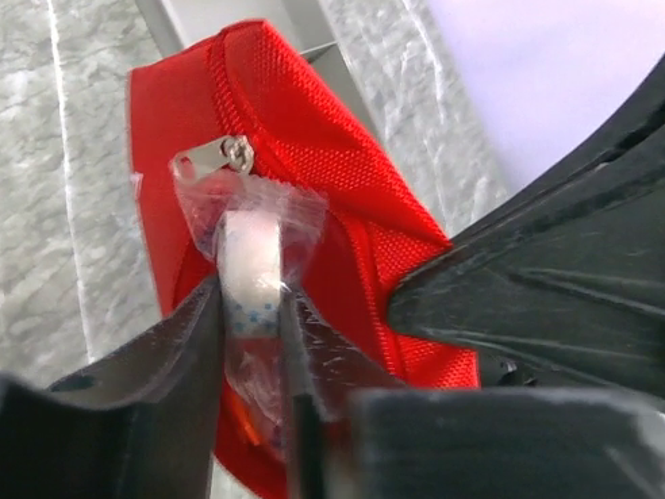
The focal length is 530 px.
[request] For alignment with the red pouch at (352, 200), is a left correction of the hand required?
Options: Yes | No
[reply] No
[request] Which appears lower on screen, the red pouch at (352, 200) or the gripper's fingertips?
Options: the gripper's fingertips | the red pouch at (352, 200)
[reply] the gripper's fingertips
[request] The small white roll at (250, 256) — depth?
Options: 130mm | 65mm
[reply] 130mm
